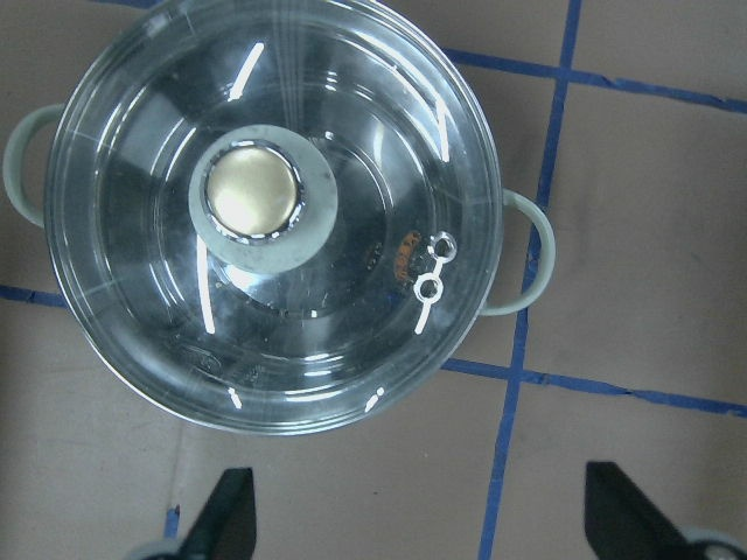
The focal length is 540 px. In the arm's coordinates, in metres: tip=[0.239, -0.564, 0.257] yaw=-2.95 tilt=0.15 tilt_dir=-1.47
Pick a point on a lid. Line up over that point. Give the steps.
Lid: at (273, 221)
Going straight down, the gripper lands at: (396, 402)
Error right in the image ≈ -0.054 m
Error up in the image ≈ 0.089 m
Image right, in the arm's axes = (cos(yaw), sin(yaw)) = (cos(-2.95), sin(-2.95)) = (-0.982, -0.190)
Image up, in the arm's axes = (-sin(yaw), cos(yaw)) = (0.190, -0.982)
Move = error right * image right + error up * image up = -0.054 * (-0.982, -0.190) + 0.089 * (0.190, -0.982) = (0.070, -0.077) m
Goal = tip + move = (0.239, -0.564) + (0.070, -0.077) = (0.309, -0.641) m
Distance to move = sqrt(0.070^2 + (-0.077)^2) = 0.104 m
Lined up before moving (within 0.02 m)? 0.104 >= 0.02, so no
